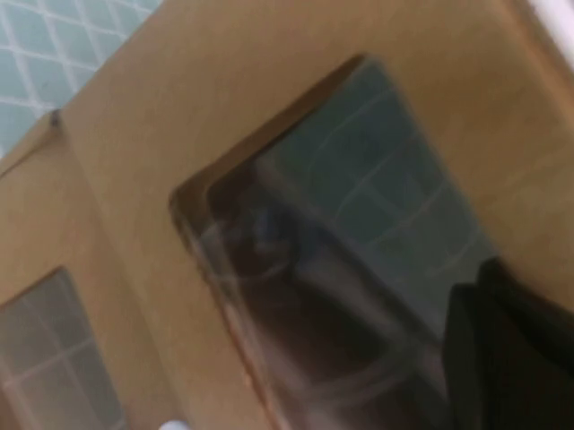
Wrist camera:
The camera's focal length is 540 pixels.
(1) Does pixel x=437, y=102 sit beyond the 5.2 centimetres mark from the camera?
Solution: yes
(2) Distance of pixel x=25, y=53 from the lens?
Solution: 39.5 centimetres
(3) How much larger is the depth of pixel x=25, y=93 than that of pixel x=471, y=337?
Solution: 27.8 centimetres
(4) Does pixel x=487, y=362 appear deeper in the image than pixel x=458, y=40?
Solution: no
(5) For this image, determine the depth of pixel x=503, y=169.
Solution: 11.7 centimetres
